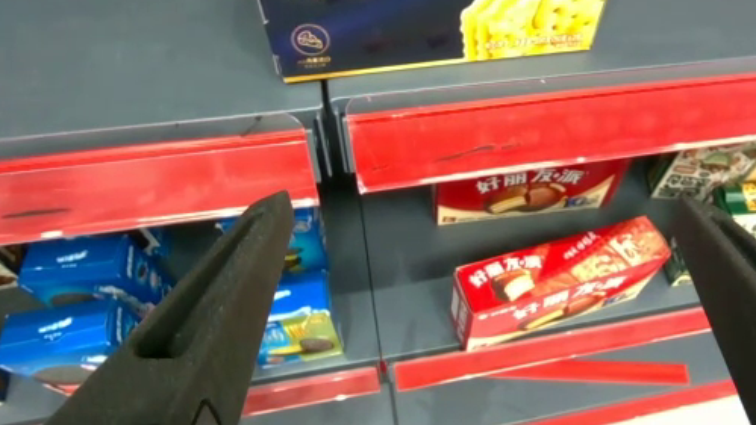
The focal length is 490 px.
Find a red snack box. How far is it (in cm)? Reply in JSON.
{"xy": [558, 280], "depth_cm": 51.6}
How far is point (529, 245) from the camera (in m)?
0.646
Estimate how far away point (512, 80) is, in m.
0.244
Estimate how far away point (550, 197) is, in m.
0.650
